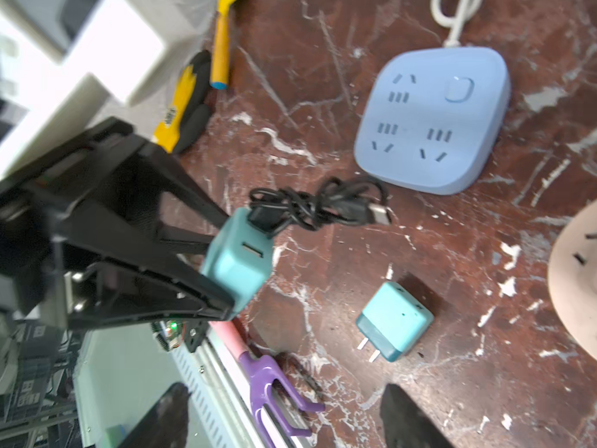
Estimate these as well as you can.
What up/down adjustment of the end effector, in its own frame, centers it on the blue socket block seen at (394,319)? down by 7.3 centimetres
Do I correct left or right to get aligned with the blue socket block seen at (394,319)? right
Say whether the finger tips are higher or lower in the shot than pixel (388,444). higher
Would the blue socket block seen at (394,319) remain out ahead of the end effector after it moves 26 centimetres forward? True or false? false
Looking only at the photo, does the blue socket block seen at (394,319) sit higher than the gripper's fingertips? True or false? true
